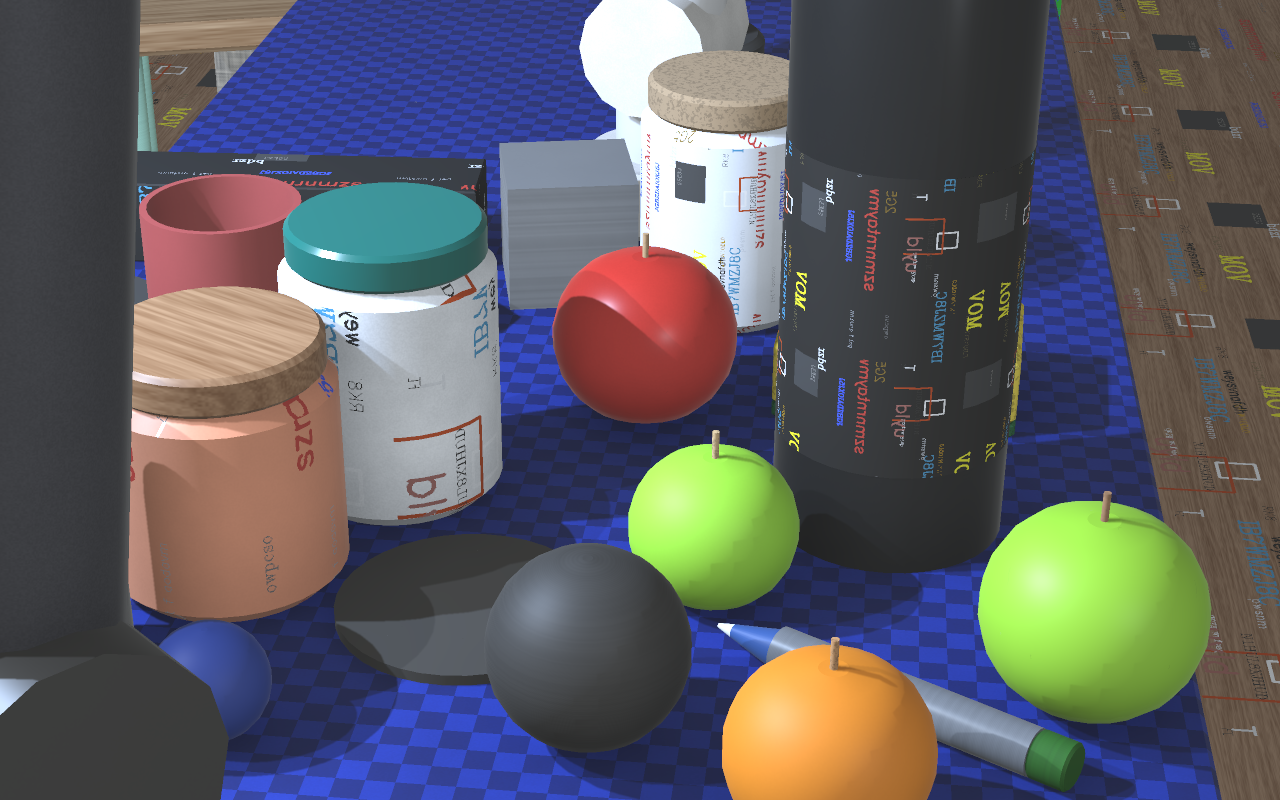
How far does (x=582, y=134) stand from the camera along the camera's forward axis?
1.207 m

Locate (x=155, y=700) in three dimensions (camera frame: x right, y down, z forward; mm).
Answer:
(-108, 67, 482)

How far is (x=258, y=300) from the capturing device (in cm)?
77.6

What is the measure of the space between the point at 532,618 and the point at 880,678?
0.109 metres

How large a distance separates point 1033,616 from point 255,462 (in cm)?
26.4

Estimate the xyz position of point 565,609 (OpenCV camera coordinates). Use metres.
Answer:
(-0.023, 0.064, 0.664)

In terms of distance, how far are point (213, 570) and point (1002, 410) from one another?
0.945 ft

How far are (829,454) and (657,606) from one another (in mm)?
136

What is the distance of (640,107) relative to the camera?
104.4cm

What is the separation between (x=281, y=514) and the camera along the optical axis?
2.453ft

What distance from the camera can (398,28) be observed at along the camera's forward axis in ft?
4.516

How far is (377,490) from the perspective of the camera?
0.812 m

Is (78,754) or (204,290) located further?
(204,290)

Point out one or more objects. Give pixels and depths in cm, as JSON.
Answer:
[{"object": "jar", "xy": [719, 171], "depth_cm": 93.7}]

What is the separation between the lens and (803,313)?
0.771 meters

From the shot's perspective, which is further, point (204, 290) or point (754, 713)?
point (204, 290)

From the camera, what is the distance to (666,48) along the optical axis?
3.367 ft
